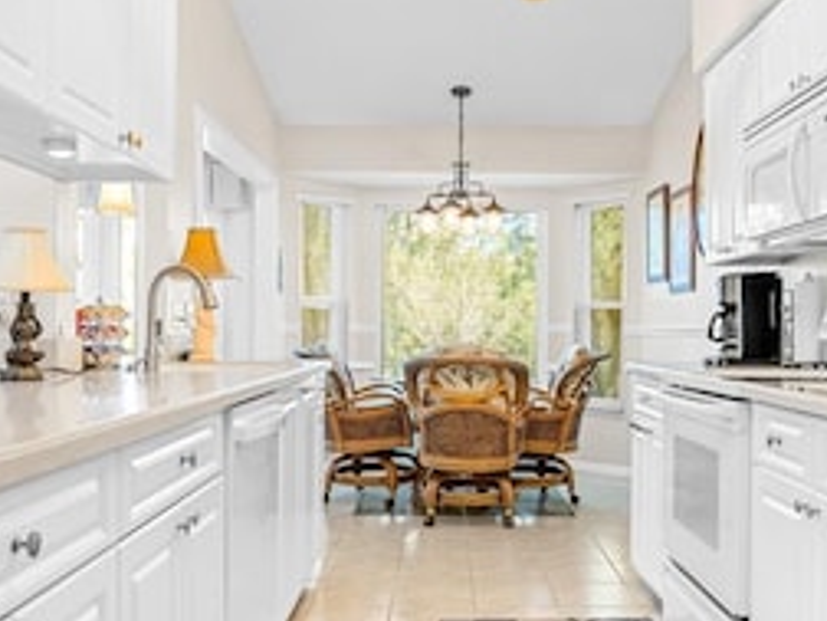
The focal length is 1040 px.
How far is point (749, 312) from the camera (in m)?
3.99
